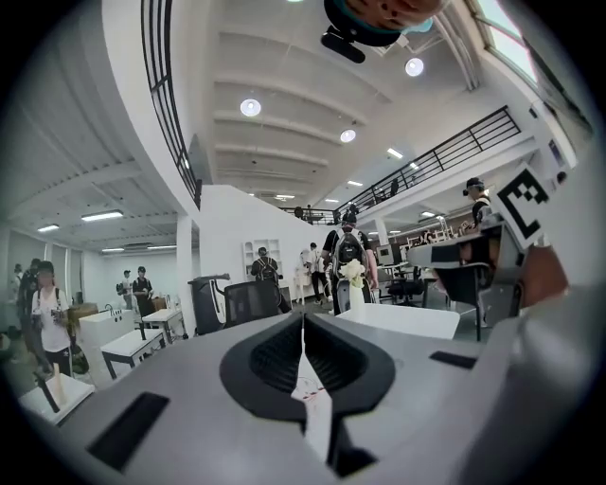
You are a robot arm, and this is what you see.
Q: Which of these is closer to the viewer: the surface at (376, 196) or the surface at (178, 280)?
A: surface at (178, 280)
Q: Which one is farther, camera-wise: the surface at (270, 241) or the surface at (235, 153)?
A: surface at (235, 153)
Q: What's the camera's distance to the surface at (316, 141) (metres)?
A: 6.11
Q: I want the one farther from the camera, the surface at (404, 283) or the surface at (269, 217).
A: surface at (269, 217)
